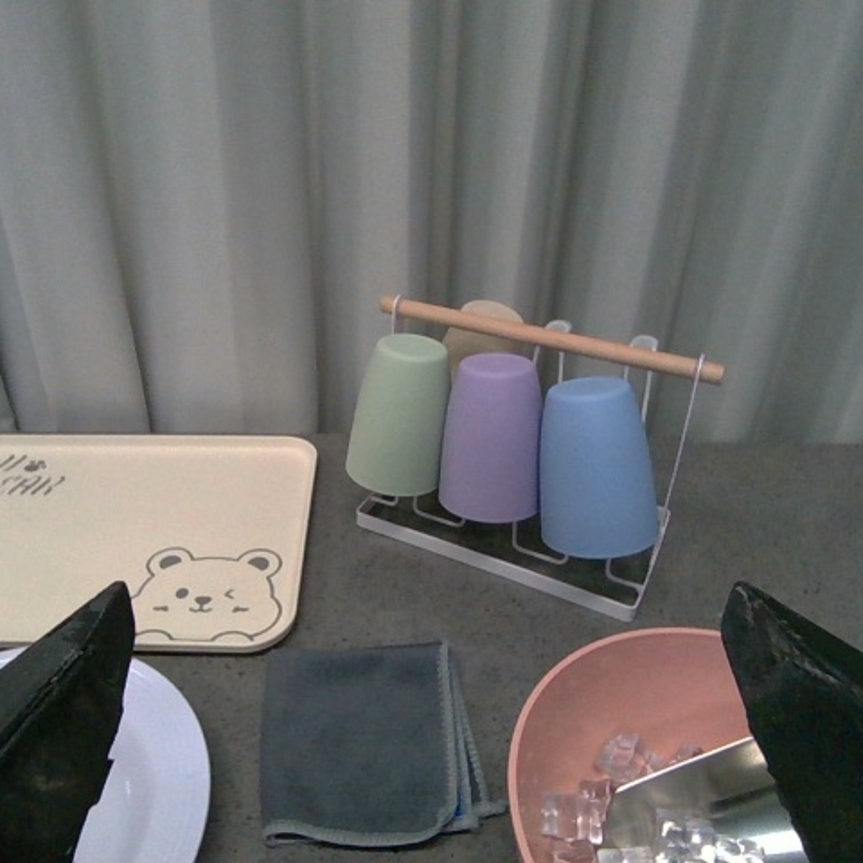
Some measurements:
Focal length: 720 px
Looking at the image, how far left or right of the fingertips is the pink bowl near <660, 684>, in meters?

Right by 0.152 m.

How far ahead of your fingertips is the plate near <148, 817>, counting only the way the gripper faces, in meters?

About 0.141 m.

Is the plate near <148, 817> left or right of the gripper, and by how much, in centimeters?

Left by 11.4 cm.

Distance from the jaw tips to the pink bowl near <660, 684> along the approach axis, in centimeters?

About 18.4 cm.

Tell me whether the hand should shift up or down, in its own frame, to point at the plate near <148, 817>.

Down.

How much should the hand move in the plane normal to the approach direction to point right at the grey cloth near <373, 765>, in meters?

Right by 0.001 m / down by 0.291 m.

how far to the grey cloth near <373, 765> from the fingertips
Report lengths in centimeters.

About 34.3 cm.

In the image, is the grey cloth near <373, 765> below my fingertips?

Yes.

